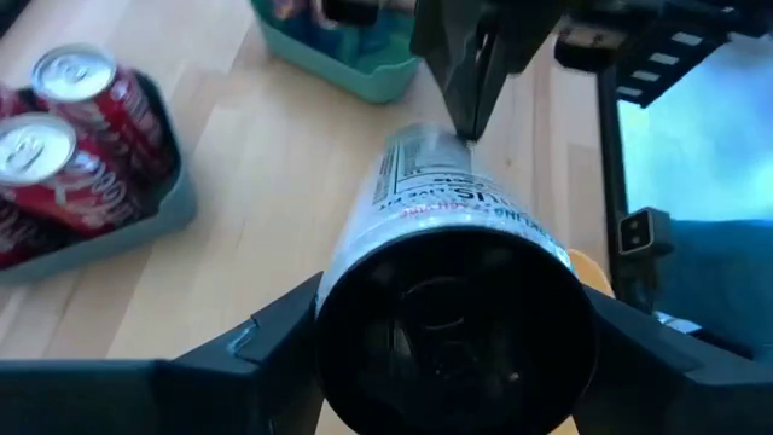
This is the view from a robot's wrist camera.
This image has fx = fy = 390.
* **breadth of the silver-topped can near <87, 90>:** 5.5 centimetres
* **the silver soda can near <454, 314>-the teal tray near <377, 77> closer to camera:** The silver soda can
